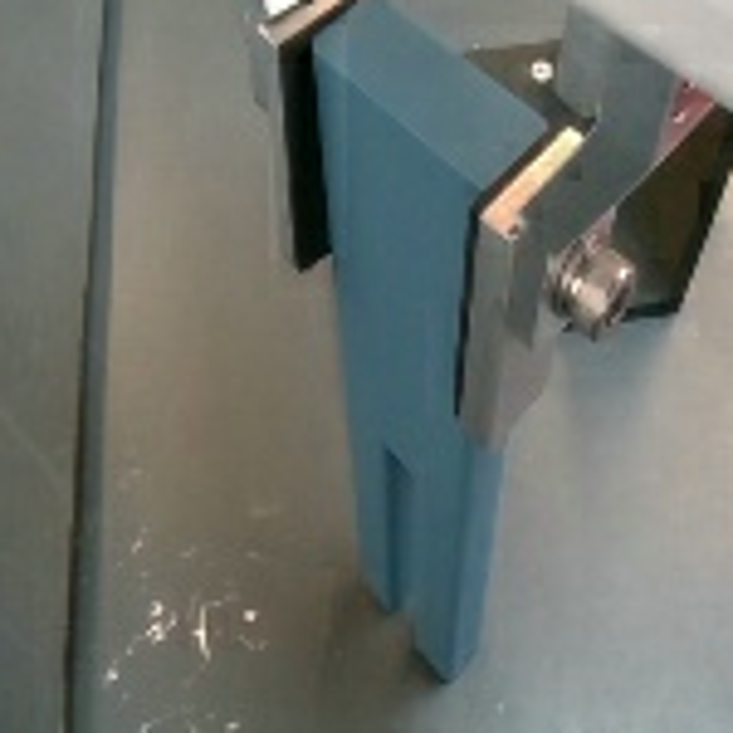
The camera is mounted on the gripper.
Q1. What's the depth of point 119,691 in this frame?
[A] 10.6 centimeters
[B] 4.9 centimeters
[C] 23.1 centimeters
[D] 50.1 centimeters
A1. C

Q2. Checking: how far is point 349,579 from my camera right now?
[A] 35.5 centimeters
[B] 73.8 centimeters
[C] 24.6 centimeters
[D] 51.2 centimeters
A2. C

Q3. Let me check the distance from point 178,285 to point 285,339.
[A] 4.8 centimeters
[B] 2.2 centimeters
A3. A

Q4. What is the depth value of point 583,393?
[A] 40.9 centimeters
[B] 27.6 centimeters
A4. B

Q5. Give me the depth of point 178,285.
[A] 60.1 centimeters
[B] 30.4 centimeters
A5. B

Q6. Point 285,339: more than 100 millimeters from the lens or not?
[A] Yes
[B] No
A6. A

